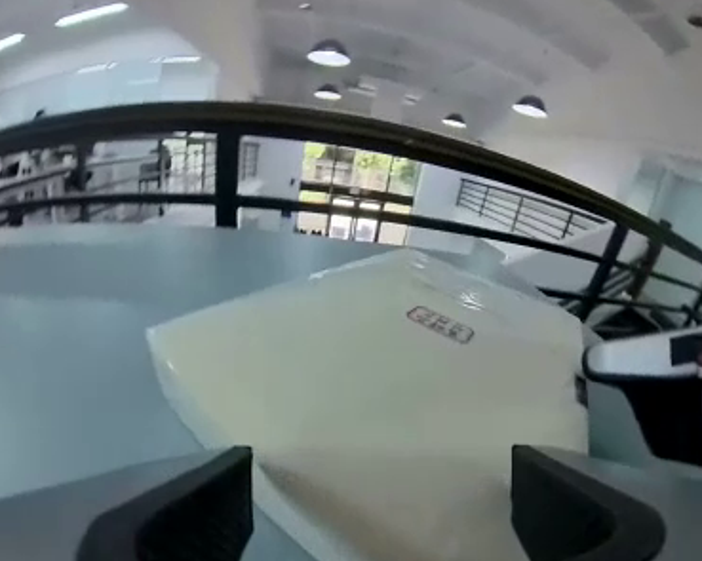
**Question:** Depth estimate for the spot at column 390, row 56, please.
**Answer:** ~4.422 m

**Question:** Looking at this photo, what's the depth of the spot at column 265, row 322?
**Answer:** ~0.141 m

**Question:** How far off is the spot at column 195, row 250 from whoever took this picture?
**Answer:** ~0.446 m

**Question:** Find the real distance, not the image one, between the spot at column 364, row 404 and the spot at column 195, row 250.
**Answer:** ~0.422 m

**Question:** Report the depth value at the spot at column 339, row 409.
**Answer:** ~0.124 m

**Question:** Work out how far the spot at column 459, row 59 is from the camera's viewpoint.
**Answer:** ~4.025 m

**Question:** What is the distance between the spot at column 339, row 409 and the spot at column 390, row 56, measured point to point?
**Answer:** ~5.906 m

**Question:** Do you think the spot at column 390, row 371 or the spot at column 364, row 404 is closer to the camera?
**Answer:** The spot at column 364, row 404

